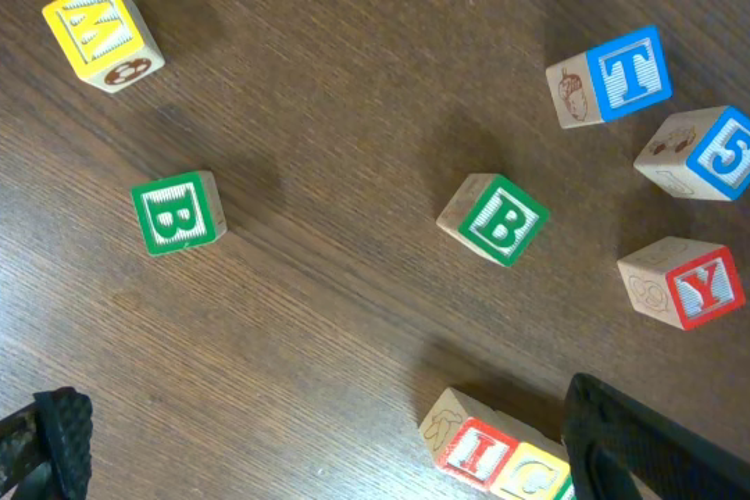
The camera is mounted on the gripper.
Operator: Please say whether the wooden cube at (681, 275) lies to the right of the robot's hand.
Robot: yes
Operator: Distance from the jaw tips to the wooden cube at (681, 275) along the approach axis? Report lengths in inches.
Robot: 4.1
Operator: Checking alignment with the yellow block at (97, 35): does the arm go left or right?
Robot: left
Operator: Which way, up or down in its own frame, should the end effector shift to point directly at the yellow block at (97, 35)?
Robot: up
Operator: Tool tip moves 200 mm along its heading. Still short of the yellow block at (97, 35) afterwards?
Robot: no
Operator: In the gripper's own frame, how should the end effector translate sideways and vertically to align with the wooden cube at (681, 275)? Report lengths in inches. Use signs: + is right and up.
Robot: [6.5, -1.0]
